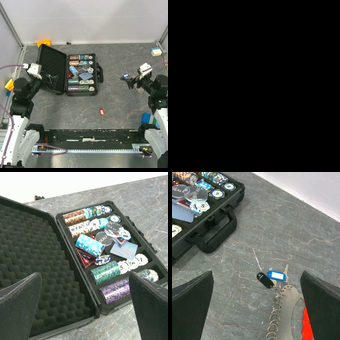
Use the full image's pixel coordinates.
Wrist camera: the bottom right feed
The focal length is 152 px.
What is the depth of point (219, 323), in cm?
31.0
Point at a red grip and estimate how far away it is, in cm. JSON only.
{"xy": [306, 326], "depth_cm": 33.9}
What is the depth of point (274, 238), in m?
0.45
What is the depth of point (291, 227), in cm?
48.1
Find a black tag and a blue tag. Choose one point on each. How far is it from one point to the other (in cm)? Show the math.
Black tag: pixel (265, 280), depth ~ 37.2 cm
Blue tag: pixel (276, 275), depth ~ 38.2 cm
Difference in the image plane ~ 3.0 cm
Depth difference = 38.2 - 37.2 = 1.0 cm
Straight-line distance = sqrt(difference in the image plane**2 + depth difference**2) = sqrt(3.0**2 + 1.0**2) = 3.2 cm
